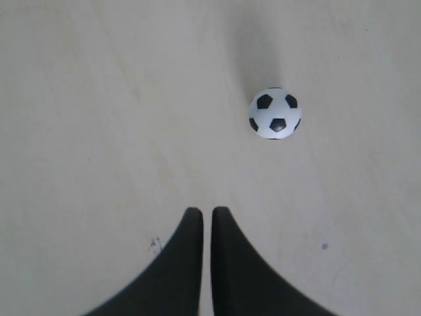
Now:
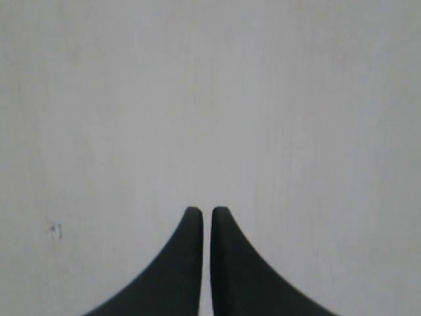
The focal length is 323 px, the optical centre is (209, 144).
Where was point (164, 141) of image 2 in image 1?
[226, 139]
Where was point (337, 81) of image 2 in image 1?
[347, 50]
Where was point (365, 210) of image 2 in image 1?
[410, 146]
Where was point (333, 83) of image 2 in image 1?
[344, 52]
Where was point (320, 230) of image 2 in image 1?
[378, 175]
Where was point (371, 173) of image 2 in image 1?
[403, 114]
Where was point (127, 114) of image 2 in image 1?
[191, 125]
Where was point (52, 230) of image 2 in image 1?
[153, 244]
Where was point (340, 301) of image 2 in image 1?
[420, 236]
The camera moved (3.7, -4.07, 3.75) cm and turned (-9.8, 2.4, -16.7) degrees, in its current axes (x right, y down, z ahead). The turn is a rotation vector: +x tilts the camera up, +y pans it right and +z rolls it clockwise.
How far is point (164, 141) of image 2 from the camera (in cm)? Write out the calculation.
In image 1: (226, 139)
Lens distortion: small
Without the rotation = (226, 139) rotated by (9.8, -2.4, 16.7) degrees = (222, 87)
Parallax in x = 222 − 164 = 58 px
Pixels from centre = 222 − 209 = 13 px
Depth = (focal length × move right − pixels from centre × move ahead) / parallax = (323 × 3.7 − 13 × 3.75) / 58 = (1195.1 − 48.75) / 58 = 1146.35 / 58 = 19.8 cm
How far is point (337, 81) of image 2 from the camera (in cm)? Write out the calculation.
In image 1: (347, 50)
Lens distortion: small
Without the rotation = (347, 50) rotated by (9.8, -2.4, 16.7) degrees = (368, 34)
Parallax in y = 34 − 81 = -47 px
Pixels from centre = 34 − 144 = -110 px
Depth = (focal length × move down − pixels from centre × move ahead) / parallax = (323 × (-4.07) − (-110) × 3.75) / (-47) = (-1314.61 − (-412.5)) / (-47) = -902.11 / (-47) = 19.2 cm
